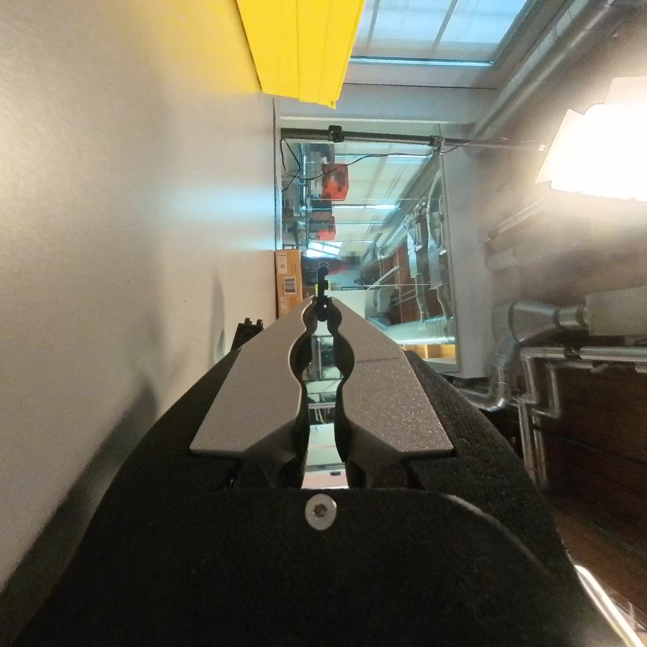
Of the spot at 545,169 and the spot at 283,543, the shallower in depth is the spot at 283,543.
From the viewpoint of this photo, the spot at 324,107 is 2.928 meters away.
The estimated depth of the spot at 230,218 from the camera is 0.196 meters.
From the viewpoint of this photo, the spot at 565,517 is 2.443 meters away.
